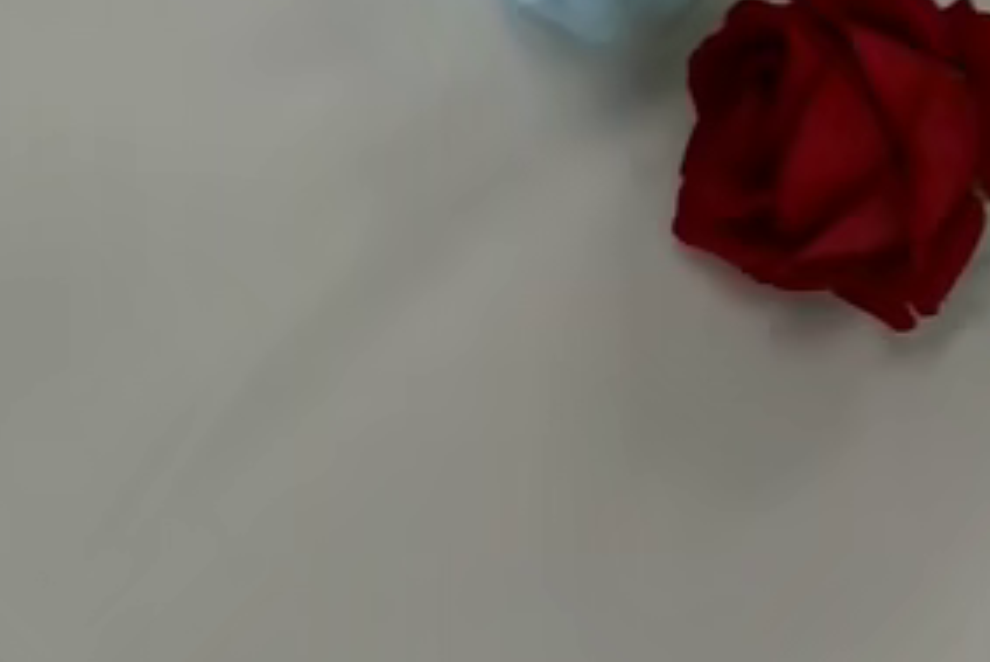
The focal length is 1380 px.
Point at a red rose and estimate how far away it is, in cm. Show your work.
Pixel: (869, 138)
Endpoints: (694, 54), (982, 198)
Apparent size = sqrt((982 - 694)^2 + (198 - 54)^2) = 322 px
Actual size: about 8.1 cm
Distance from the camera = focal length * actual size / apparent size = 1380 * 8.1 / 322 = 34.7 cm
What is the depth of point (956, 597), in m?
0.37
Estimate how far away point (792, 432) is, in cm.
36.4
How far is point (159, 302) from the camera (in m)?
0.32
